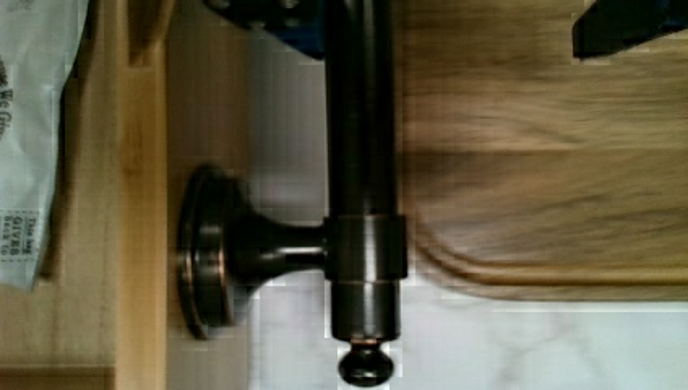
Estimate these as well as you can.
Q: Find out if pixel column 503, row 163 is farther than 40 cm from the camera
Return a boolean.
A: False
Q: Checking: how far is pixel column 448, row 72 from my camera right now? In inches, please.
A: 8.8 in from the camera.
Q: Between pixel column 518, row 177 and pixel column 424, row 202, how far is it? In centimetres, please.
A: About 4.3 cm, straight-line.
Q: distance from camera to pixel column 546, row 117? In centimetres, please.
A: The depth is 22.1 cm.
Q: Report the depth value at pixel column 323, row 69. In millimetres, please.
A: Depth: 237 mm.
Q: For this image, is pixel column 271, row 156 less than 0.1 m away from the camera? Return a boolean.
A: False
